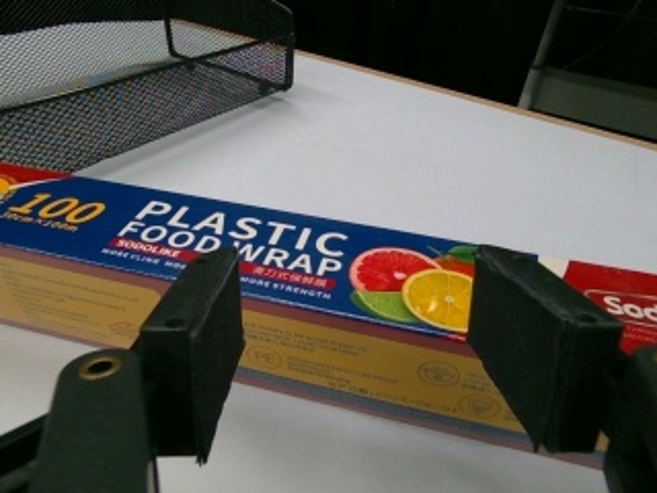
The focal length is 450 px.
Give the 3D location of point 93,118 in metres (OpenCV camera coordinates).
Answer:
(-0.150, -0.082, 0.279)

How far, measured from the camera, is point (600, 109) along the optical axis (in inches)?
61.21

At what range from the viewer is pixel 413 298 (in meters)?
0.152

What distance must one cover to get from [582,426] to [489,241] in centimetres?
21.6

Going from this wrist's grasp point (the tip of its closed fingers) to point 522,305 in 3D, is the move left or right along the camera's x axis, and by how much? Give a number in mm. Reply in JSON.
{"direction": "right", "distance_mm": 29}

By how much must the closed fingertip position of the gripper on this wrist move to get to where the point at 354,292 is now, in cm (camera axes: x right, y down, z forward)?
(0.3, 0.9, 4.0)

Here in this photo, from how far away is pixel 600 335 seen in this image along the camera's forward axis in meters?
0.069

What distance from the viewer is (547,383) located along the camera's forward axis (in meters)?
0.075

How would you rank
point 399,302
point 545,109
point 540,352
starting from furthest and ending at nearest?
point 545,109 → point 399,302 → point 540,352

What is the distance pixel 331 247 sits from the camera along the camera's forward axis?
170 millimetres

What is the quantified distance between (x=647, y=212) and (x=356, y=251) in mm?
263

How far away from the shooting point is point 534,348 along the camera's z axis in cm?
7.8

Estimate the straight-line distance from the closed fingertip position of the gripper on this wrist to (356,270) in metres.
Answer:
0.049

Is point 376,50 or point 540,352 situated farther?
point 376,50

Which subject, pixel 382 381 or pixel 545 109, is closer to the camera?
pixel 382 381

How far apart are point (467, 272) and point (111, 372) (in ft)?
0.429

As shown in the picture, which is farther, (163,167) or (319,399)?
(163,167)

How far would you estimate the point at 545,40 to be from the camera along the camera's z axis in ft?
4.913

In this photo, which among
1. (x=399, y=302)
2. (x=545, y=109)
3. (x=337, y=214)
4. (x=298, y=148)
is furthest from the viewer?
(x=545, y=109)

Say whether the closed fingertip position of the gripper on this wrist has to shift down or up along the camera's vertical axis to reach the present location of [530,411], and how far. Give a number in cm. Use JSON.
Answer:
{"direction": "down", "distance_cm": 2.3}

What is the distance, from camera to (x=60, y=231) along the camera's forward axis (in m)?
0.169

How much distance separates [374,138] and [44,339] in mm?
281

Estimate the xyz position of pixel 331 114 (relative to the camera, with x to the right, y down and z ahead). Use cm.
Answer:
(0.3, -12.3, 41.3)

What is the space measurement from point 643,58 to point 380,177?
1.621m

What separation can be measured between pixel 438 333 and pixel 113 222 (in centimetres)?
12.9

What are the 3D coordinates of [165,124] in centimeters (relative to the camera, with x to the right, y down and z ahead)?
(-12.2, -9.2, 33.0)

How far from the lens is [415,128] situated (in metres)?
0.401
